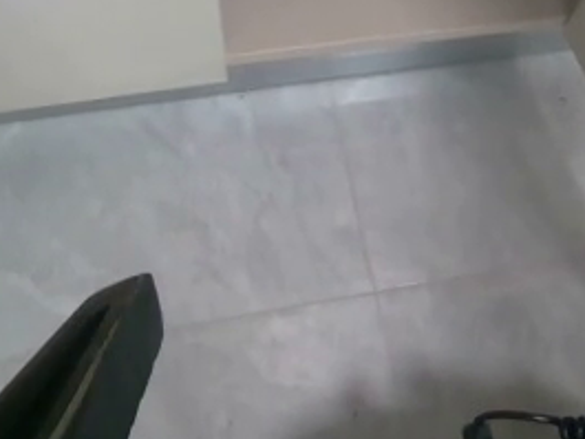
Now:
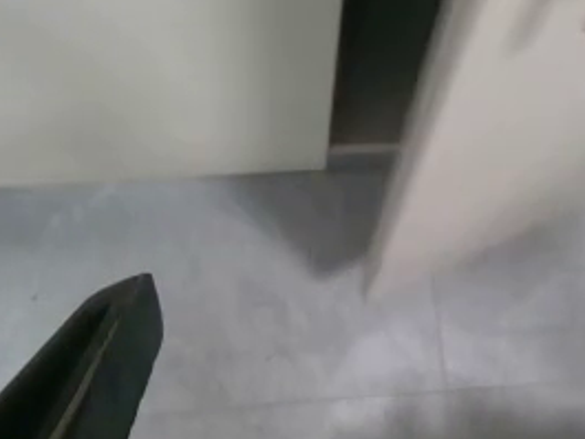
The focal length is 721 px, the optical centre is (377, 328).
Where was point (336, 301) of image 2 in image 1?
[256, 217]
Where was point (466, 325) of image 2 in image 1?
[389, 229]
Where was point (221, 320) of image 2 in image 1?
[144, 248]
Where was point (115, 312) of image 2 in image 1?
on the gripper
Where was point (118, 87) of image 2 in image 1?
out of view
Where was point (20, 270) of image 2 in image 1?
out of view
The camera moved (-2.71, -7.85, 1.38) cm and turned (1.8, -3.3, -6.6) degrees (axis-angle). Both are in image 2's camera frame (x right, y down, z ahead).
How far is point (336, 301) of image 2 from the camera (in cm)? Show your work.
In image 1: (256, 217)
Lens distortion: small
With the camera's turn undone = (256, 217) rotated by (-1.8, 3.3, 6.6) degrees = (311, 230)
Shift in y = 230 - 301 = -71 px
Pixels from centre = 230 - 328 = -98 px
Depth = (focal length * move down - pixels from centre * move ahead) / shift = (721 * (-7.85) - (-98) * 1.38) / (-71) = (-5659.85 - (-135.24)) / (-71) = -5524.61 / (-71) = 77.8 cm
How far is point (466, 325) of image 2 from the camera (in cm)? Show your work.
In image 1: (389, 229)
Lens distortion: small
With the camera's turn undone = (389, 229) rotated by (-1.8, 3.3, 6.6) degrees = (440, 256)
Shift in y = 256 - 325 = -69 px
Pixels from centre = 256 - 328 = -72 px
Depth = (focal length * move down - pixels from centre * move ahead) / shift = (721 * (-7.85) - (-72) * 1.38) / (-69) = (-5659.85 - (-99.36)) / (-69) = -5560.49 / (-69) = 80.6 cm
